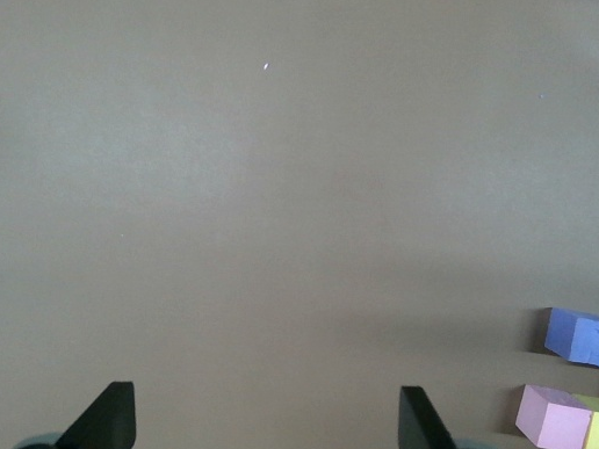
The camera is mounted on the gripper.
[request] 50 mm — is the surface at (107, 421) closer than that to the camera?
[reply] No
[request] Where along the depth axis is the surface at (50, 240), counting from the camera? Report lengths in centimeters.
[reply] 62.7 cm
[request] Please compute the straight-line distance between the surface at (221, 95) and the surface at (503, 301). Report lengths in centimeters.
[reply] 48.9 cm
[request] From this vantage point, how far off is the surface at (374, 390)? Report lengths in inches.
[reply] 25.2 in
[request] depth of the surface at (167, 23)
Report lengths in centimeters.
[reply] 61.4 cm
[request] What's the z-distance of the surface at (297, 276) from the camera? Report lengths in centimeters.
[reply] 63.2 cm
